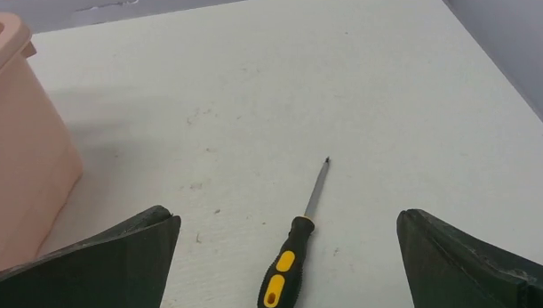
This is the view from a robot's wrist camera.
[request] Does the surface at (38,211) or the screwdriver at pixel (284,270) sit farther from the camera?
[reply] surface at (38,211)
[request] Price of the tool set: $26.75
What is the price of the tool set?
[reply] The tool set costs $26.75.
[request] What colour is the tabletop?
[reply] Off-white
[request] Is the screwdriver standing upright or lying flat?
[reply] Lying flat
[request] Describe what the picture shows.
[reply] A black and yellow screwdriver lies on a pale, slightly marked tabletop, with part of a pink container at the left and two dark gripper fingers at the lower edges.
